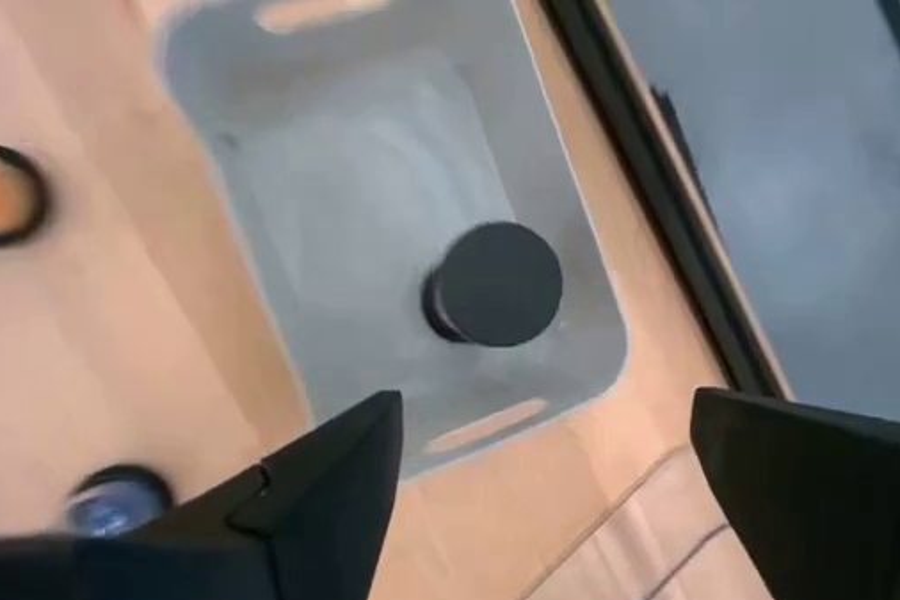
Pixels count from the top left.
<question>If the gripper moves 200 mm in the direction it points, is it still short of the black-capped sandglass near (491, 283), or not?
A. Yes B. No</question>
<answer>B</answer>
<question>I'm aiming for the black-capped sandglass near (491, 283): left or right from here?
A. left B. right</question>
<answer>A</answer>
